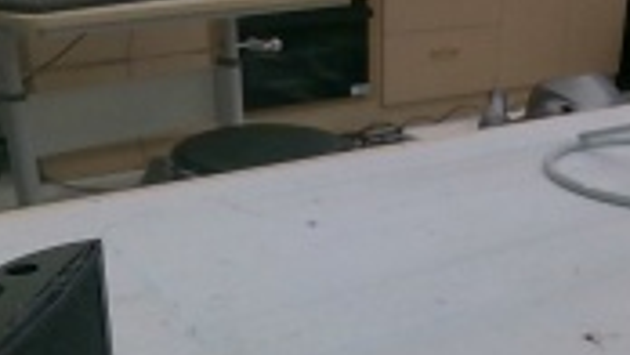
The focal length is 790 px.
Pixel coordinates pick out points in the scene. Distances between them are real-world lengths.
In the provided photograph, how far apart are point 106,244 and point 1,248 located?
1.94 inches

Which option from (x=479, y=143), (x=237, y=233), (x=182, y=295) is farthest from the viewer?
(x=479, y=143)

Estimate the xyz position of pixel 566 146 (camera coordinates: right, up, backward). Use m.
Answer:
(0.170, 0.020, -0.532)

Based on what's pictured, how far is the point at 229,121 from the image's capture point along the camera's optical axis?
7.073 ft

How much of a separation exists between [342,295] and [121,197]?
0.610ft

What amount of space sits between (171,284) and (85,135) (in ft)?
5.500

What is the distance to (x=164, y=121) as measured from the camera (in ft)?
6.724

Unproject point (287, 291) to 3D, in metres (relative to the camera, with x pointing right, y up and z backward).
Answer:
(-0.011, -0.049, -0.332)

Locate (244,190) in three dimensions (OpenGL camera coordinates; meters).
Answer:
(-0.041, -0.008, -0.468)

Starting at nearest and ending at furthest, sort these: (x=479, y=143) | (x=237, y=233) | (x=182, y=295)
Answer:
1. (x=182, y=295)
2. (x=237, y=233)
3. (x=479, y=143)

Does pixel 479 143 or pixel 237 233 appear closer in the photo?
pixel 237 233

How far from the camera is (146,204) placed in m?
0.445

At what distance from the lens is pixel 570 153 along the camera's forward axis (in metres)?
0.536

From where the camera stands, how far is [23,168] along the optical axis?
1.758 meters

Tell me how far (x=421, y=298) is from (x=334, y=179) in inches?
6.95

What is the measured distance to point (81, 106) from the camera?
1.917m

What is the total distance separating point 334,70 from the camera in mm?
2537

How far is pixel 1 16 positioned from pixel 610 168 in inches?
47.57

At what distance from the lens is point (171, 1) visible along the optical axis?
1517 mm

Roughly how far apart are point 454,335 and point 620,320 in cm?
6.8

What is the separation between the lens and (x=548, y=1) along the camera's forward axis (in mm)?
2862
